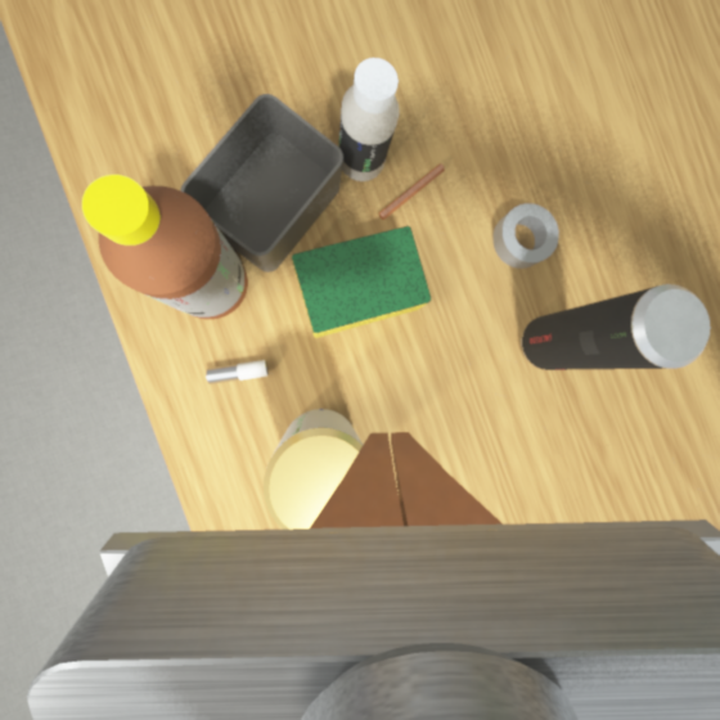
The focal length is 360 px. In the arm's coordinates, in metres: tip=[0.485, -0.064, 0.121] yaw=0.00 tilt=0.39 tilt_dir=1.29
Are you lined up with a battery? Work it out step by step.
Battery: at (237, 372)
Where the gripper would land: (349, 399)
Gap right in the image ~ -0.096 m
Gap up in the image ~ 0.028 m
Image right, in the arm's axes = (cos(yaw), sin(yaw)) = (cos(0.00), sin(0.00)) = (1.000, 0.000)
Image up, in the arm's axes = (-sin(yaw), cos(yaw)) = (0.000, 1.000)
Move = gap right * image right + gap up * image up = -0.096 * (1.000, 0.000) + 0.028 * (0.000, 1.000) = (-0.096, 0.028) m
Goal = tip + move = (0.485, -0.064) + (-0.096, 0.028) = (0.389, -0.036) m
Distance to move = sqrt((-0.096)**2 + 0.028**2) = 0.100 m
Lined up (within 0.02 m)? 0.100 >= 0.02, so no
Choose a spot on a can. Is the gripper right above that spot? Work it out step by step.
Can: at (309, 467)
Where the gripper would land: (349, 399)
Gap right in the image ~ -0.033 m
Gap up in the image ~ -0.029 m
Image right, in the arm's axes = (cos(yaw), sin(yaw)) = (cos(0.00), sin(0.00)) = (1.000, 0.000)
Image up, in the arm's axes = (-sin(yaw), cos(yaw)) = (0.000, 1.000)
Move = gap right * image right + gap up * image up = -0.033 * (1.000, 0.000) + (-0.029) * (0.000, 1.000) = (-0.033, -0.029) m
Goal = tip + move = (0.485, -0.064) + (-0.033, -0.029) = (0.452, -0.093) m
Distance to move = sqrt((-0.033)**2 + (-0.029)**2) = 0.044 m
Lined up (within 0.02 m)? 0.044 >= 0.02, so no
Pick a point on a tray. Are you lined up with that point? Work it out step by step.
Tray: at (266, 181)
Where the gripper would land: (349, 399)
Gap right in the image ~ -0.070 m
Gap up in the image ~ 0.200 m
Image right, in the arm's axes = (cos(yaw), sin(yaw)) = (cos(0.00), sin(0.00)) = (1.000, 0.000)
Image up, in the arm's axes = (-sin(yaw), cos(yaw)) = (0.000, 1.000)
Move = gap right * image right + gap up * image up = -0.070 * (1.000, 0.000) + 0.200 * (0.000, 1.000) = (-0.070, 0.200) m
Goal = tip + move = (0.485, -0.064) + (-0.070, 0.200) = (0.415, 0.136) m
Distance to move = sqrt((-0.070)**2 + 0.200**2) = 0.212 m
Lined up (within 0.02 m)? 0.212 >= 0.02, so no
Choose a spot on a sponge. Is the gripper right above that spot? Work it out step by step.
Sponge: at (361, 280)
Where the gripper would land: (349, 399)
Gap right in the image ~ 0.010 m
Gap up in the image ~ 0.100 m
Image right, in the arm's axes = (cos(yaw), sin(yaw)) = (cos(0.00), sin(0.00)) = (1.000, 0.000)
Image up, in the arm's axes = (-sin(yaw), cos(yaw)) = (0.000, 1.000)
Move = gap right * image right + gap up * image up = 0.010 * (1.000, 0.000) + 0.100 * (0.000, 1.000) = (0.010, 0.100) m
Goal = tip + move = (0.485, -0.064) + (0.010, 0.100) = (0.495, 0.036) m
Distance to move = sqrt(0.010**2 + 0.100**2) = 0.100 m
Lined up (within 0.02 m)? 0.100 >= 0.02, so no
